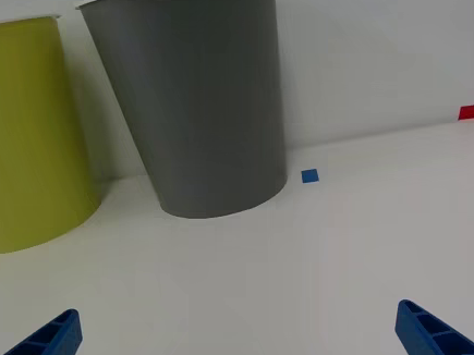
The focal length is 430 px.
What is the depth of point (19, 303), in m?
0.376
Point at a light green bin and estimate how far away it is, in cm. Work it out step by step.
Position in the image: (24, 139)
Opposite edges: (45, 16), (45, 242)
Size in pixels = 242 - 16 = 226 px
Real size: about 24.2 cm
Depth = focal length * real size / size in pixels = 430 * 24.2 / 226 = 46.0 cm
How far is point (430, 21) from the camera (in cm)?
53.7
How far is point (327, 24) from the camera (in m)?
0.541
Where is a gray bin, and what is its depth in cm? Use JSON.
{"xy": [203, 96], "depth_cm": 39.8}
